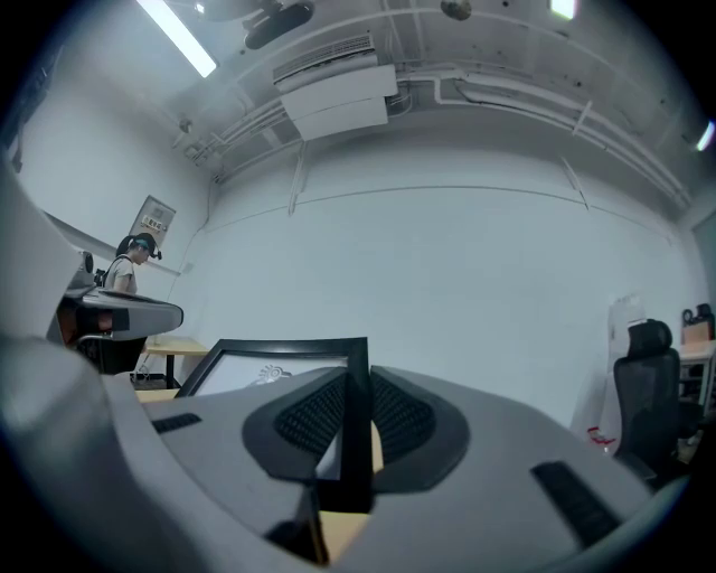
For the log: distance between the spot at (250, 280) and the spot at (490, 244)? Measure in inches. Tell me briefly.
The Euclidean distance from the spot at (250, 280) to the spot at (490, 244) measures 60.8 in.

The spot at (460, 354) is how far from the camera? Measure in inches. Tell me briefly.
From the lens, the spot at (460, 354) is about 26.2 in away.

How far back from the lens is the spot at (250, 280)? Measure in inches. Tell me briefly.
Seen from the camera, the spot at (250, 280) lies at a depth of 44.0 in.

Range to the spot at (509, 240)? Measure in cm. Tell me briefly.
Along the camera's viewing axis, the spot at (509, 240) is 72.3 cm out.

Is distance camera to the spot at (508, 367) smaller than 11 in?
No

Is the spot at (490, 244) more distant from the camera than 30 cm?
Yes

